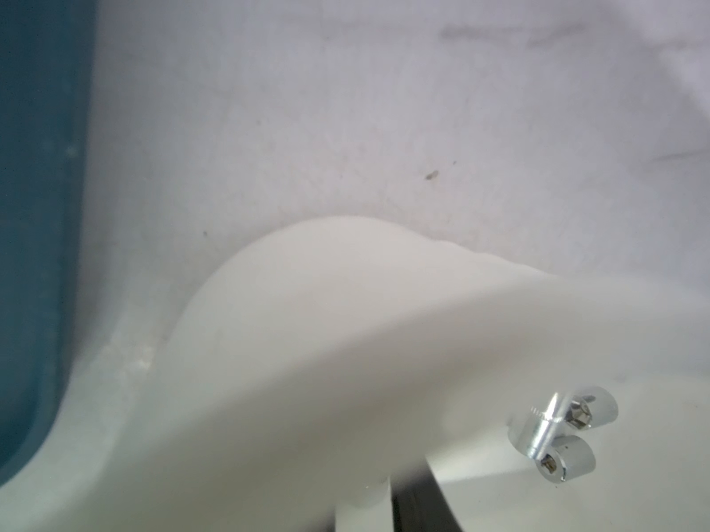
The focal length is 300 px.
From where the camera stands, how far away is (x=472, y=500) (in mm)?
163

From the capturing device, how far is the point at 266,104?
62 millimetres

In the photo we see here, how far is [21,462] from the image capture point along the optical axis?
6.6cm

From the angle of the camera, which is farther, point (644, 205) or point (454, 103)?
point (644, 205)

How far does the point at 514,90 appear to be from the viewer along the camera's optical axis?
8.0 centimetres

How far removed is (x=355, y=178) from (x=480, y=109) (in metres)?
0.04

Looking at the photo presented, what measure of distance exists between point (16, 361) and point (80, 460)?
3.3cm

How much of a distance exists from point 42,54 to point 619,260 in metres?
0.18

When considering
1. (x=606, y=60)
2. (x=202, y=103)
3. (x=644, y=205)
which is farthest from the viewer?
(x=644, y=205)

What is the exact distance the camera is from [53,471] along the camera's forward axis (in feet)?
0.25

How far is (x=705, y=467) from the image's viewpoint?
0.14 m

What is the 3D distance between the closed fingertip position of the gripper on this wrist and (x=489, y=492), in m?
0.12

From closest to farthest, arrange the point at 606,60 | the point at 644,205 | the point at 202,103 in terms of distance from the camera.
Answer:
the point at 202,103
the point at 606,60
the point at 644,205

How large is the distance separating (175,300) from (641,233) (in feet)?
0.56

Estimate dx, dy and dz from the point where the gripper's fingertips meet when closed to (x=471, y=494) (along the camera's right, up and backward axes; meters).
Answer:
(0.062, -0.063, -0.064)

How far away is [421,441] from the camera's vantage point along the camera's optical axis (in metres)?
0.10

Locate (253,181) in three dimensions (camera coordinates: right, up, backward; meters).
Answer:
(-0.023, 0.018, -0.066)

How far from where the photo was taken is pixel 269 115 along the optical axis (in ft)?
0.20

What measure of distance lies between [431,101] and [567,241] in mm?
75

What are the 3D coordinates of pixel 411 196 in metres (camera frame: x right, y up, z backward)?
(0.015, 0.018, -0.081)

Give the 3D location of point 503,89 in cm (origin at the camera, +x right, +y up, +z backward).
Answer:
(3.9, 4.3, -7.9)

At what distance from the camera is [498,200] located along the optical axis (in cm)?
9.2

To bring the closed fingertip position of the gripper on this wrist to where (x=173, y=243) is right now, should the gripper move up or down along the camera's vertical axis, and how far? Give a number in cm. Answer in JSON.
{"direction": "up", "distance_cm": 5.5}

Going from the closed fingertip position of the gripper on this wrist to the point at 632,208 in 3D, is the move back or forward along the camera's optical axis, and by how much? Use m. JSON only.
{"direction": "forward", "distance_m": 0.020}

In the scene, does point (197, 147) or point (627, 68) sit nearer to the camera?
point (197, 147)

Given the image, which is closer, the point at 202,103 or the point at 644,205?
the point at 202,103

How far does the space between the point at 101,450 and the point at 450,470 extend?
0.14 metres
